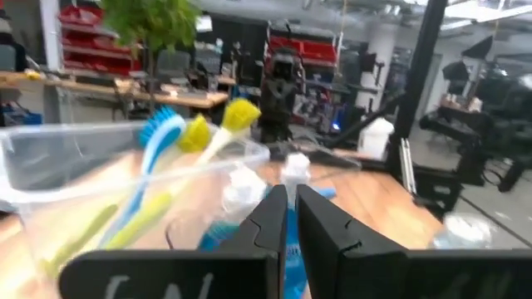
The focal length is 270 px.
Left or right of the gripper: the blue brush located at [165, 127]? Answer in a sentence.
Relative to the gripper, the blue brush located at [165, 127] is on the left.
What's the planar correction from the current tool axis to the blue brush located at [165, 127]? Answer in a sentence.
It's 5.9 inches left and 1.4 inches down in the gripper's frame.
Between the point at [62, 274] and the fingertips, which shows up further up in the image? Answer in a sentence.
In the image, the fingertips appear further up.
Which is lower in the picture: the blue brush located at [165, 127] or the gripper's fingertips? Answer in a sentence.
In the picture, the gripper's fingertips appear lower than the blue brush located at [165, 127].
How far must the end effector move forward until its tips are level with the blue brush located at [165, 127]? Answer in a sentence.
To be level with the blue brush located at [165, 127], the gripper must still advance 10.0 inches.
